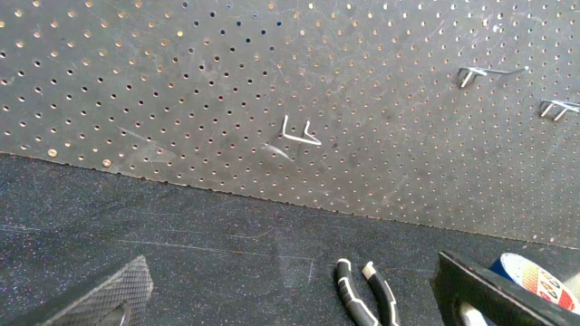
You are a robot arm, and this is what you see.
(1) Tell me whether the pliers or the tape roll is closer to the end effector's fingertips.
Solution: The pliers.
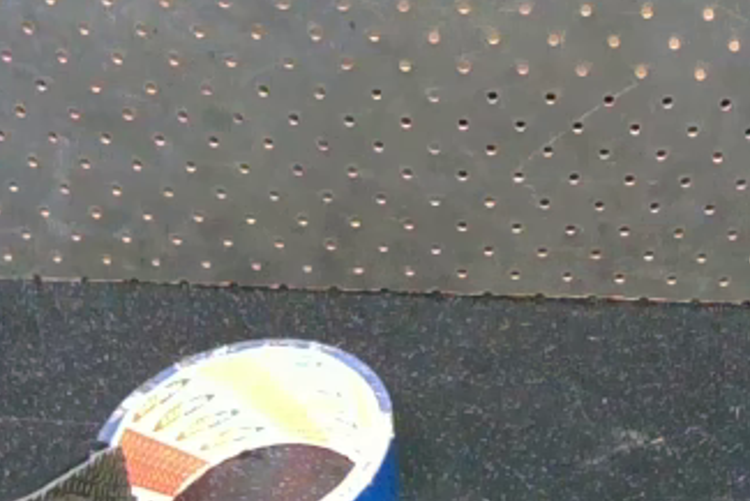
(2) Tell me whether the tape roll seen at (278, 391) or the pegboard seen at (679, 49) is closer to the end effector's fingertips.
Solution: The tape roll.
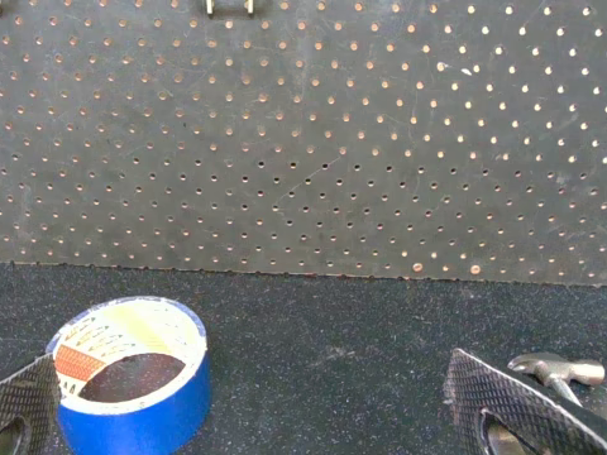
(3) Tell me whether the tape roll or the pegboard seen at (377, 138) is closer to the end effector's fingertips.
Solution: The tape roll.
